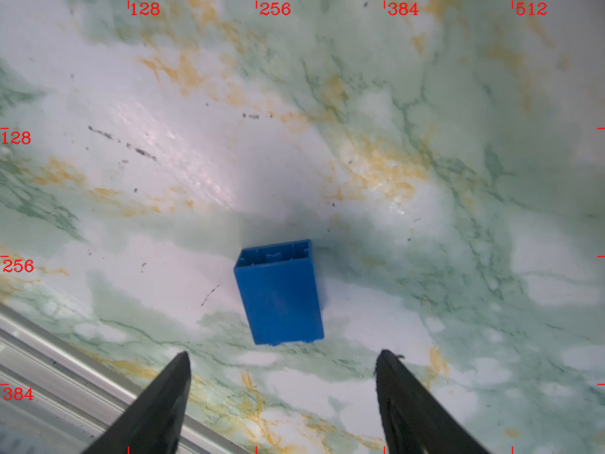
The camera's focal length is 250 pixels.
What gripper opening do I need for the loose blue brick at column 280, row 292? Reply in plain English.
The loose blue brick at column 280, row 292 is approximately 3.1 centimetres in width.

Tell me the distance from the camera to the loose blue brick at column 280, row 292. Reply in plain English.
The distance between the camera and the loose blue brick at column 280, row 292 comes out to 10.3 centimetres.

